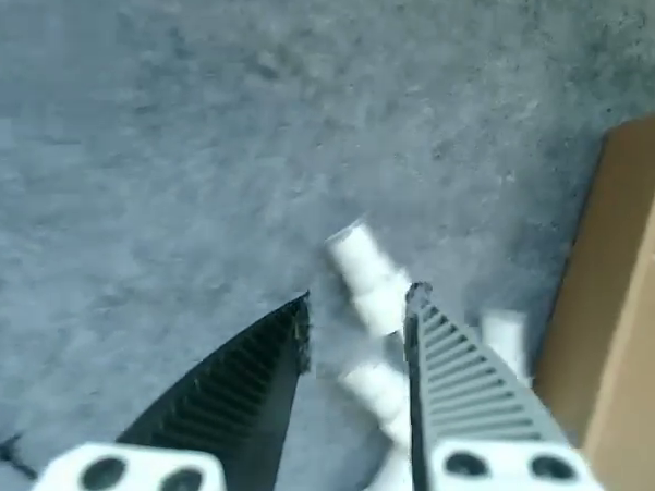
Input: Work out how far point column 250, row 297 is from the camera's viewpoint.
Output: Somewhere near 7.5 inches.
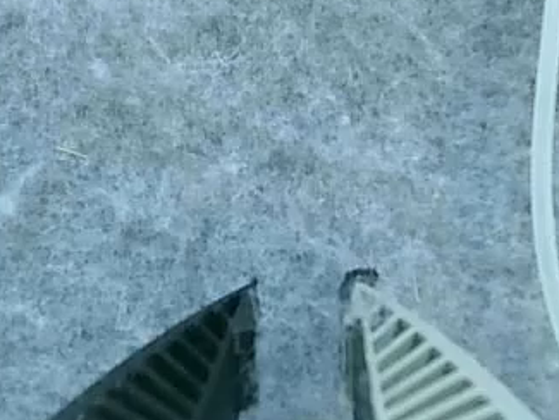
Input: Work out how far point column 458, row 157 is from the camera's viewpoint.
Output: Somewhere near 5.2 inches.
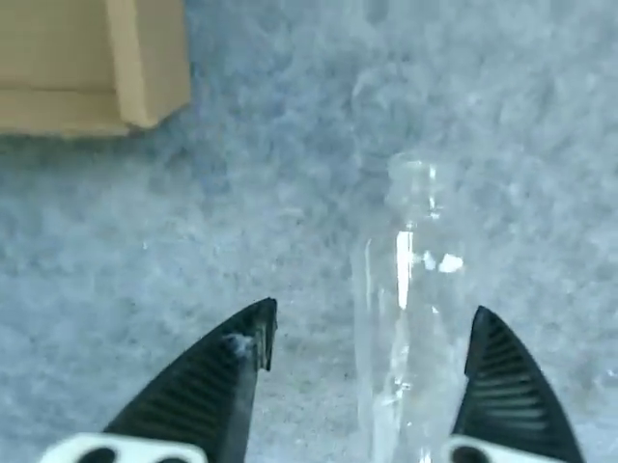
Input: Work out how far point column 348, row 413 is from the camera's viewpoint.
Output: Somewhere near 7.5 inches.
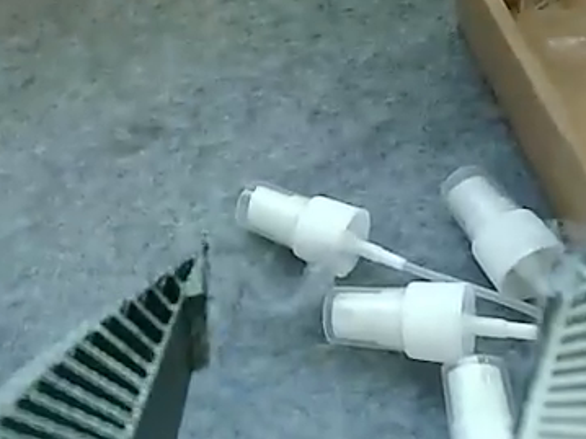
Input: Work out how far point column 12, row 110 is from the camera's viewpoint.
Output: Somewhere near 12.6 inches.
